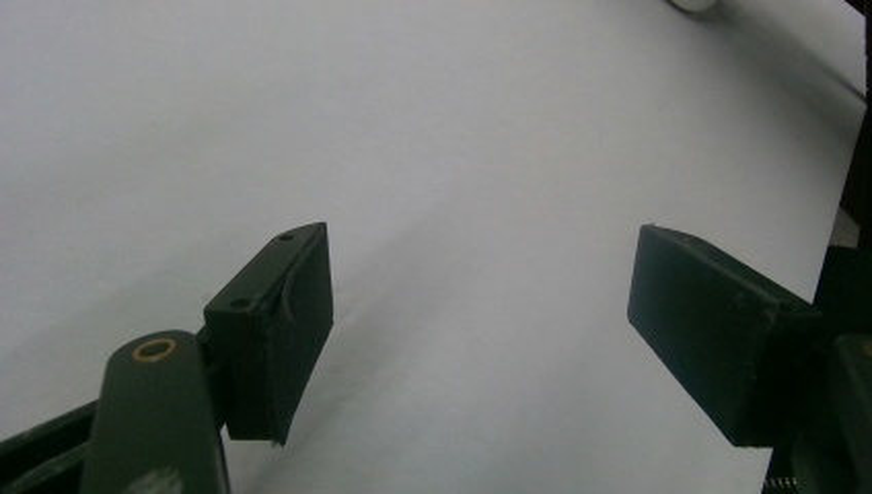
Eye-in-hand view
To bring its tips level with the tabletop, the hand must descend 4.9 cm.
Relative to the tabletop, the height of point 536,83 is 0.0 cm.
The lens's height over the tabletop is 14.2 cm.
